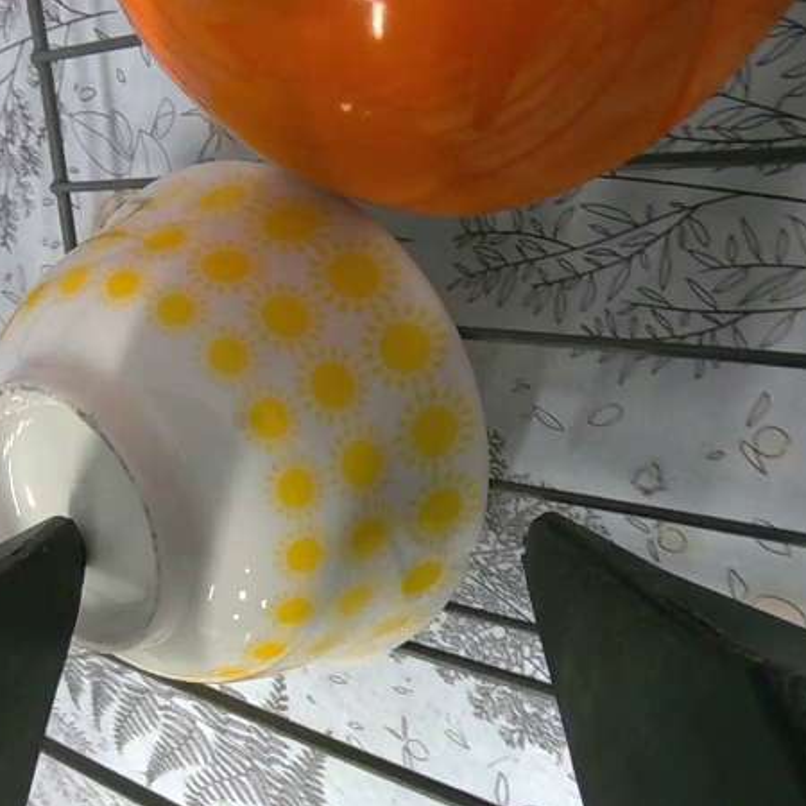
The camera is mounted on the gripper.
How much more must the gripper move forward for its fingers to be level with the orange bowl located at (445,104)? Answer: 0.016 m
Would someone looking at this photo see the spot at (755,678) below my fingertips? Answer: Yes
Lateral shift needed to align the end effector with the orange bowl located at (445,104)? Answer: Right 0.019 m
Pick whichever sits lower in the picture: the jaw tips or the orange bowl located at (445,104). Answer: The jaw tips
